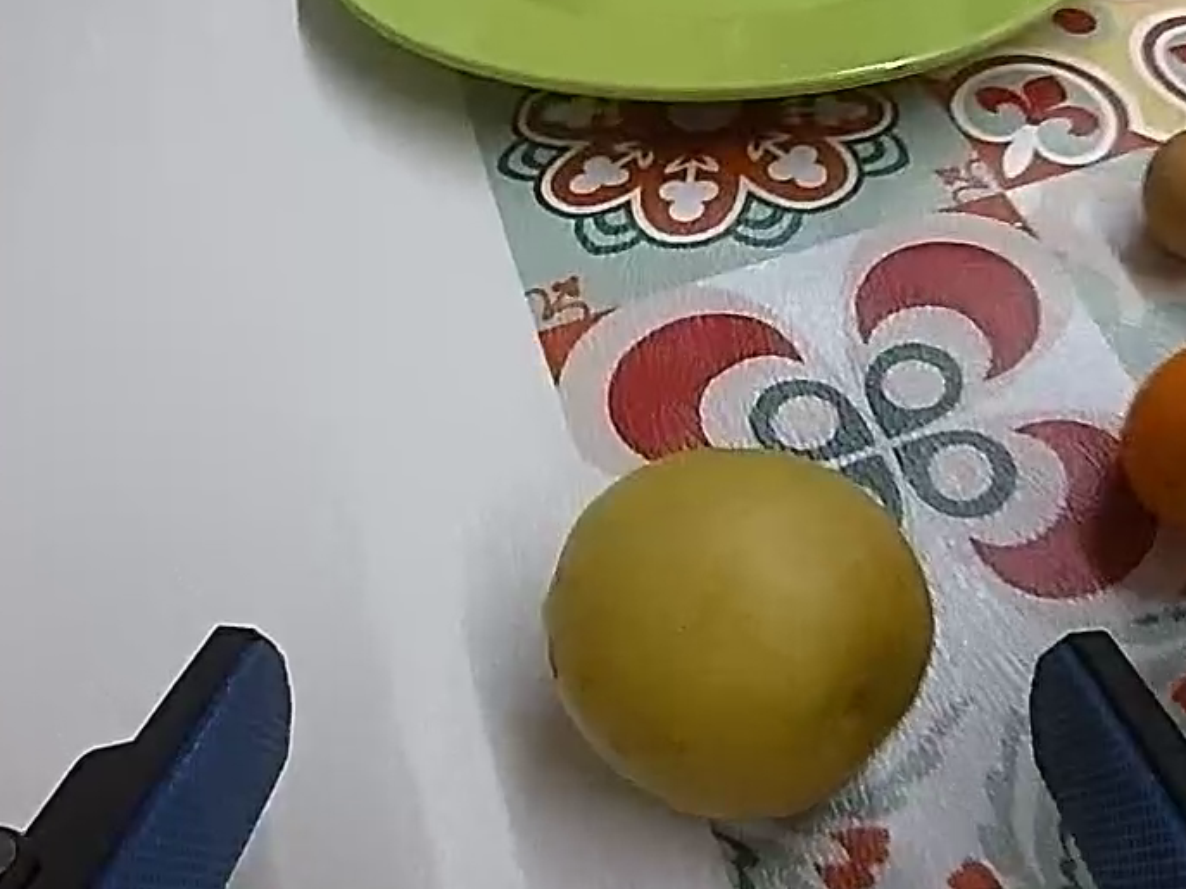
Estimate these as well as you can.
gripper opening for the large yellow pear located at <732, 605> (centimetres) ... 4.8
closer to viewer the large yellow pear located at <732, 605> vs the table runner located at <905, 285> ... large yellow pear
